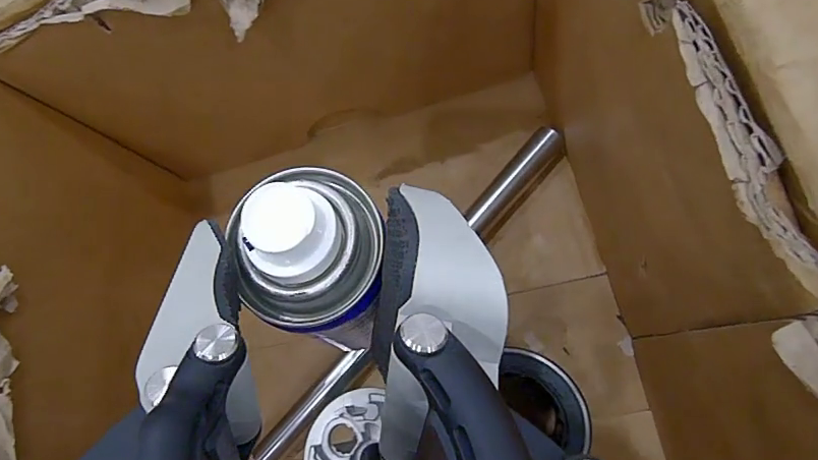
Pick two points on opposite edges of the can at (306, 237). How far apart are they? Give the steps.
Actual size ≈ 3.8 cm
Endpoints: (290, 331), (319, 167)
Size in the image = √((319 - 290)² + (331 - 167)²) = 167 px
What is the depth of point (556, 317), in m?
0.230
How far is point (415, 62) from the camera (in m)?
0.233
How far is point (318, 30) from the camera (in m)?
0.198
